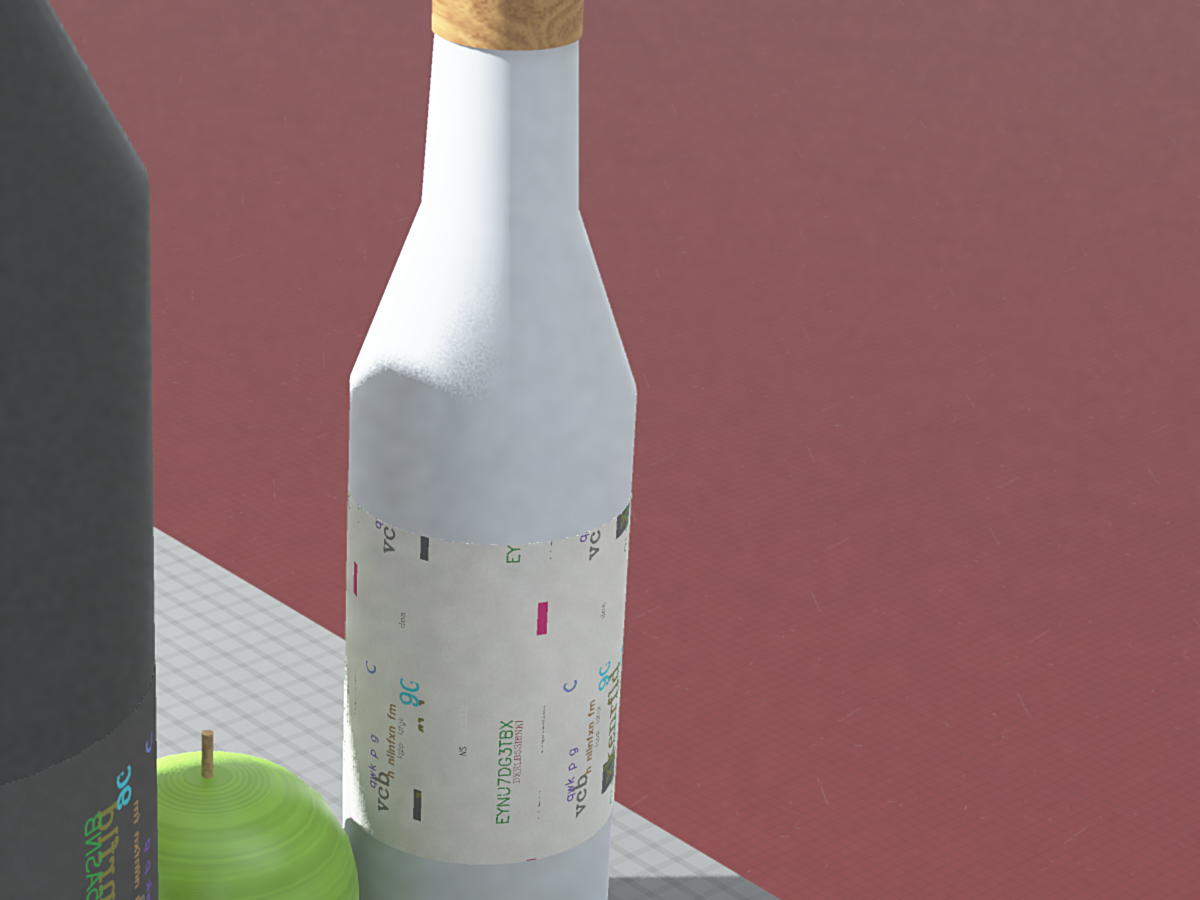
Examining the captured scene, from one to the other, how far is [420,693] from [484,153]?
11.5 centimetres

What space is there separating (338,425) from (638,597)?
0.52 metres

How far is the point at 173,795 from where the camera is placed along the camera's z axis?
0.61 metres

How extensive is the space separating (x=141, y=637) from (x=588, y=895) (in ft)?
0.74

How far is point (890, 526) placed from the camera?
3059mm

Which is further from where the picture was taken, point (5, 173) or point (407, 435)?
point (407, 435)

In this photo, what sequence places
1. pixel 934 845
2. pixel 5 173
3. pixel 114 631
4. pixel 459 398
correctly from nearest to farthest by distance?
pixel 5 173 < pixel 114 631 < pixel 459 398 < pixel 934 845

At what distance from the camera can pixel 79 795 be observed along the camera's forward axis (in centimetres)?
42.9

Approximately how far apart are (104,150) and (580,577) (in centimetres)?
21.8

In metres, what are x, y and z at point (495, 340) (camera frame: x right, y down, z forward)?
(-0.021, -0.022, 0.585)

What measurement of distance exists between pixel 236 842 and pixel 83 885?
0.17 metres

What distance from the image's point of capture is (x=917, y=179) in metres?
4.18

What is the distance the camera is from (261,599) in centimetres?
82.7

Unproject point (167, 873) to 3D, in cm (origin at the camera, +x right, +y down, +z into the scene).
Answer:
(-8.8, 8.6, 59.6)

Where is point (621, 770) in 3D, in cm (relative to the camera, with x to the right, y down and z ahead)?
(1.9, 27.9, 255.2)

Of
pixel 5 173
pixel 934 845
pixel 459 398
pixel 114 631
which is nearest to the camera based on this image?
pixel 5 173

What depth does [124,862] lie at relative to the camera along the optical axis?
1.460ft

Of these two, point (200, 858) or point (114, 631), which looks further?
point (200, 858)

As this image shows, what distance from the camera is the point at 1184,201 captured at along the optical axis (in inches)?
163.16

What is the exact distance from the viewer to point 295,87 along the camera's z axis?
4.46m

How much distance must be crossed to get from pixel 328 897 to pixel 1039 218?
3518 millimetres

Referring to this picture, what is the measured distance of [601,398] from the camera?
596mm

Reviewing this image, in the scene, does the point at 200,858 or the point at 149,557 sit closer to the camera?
the point at 149,557
